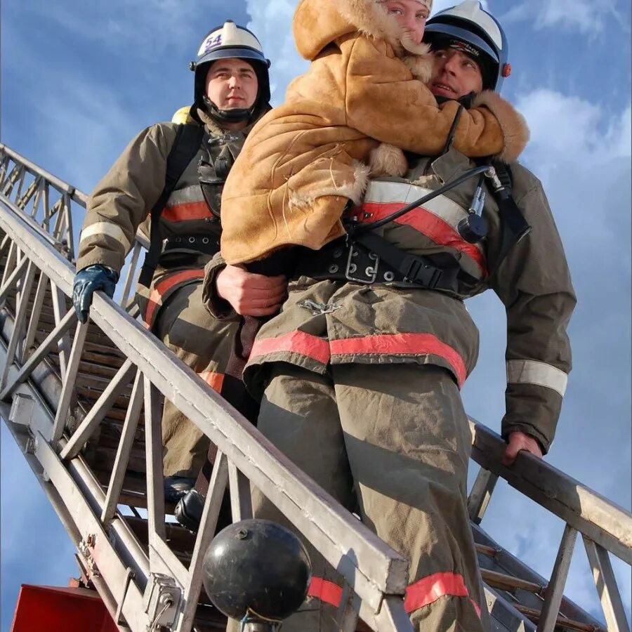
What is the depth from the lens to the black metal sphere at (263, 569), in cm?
183.2
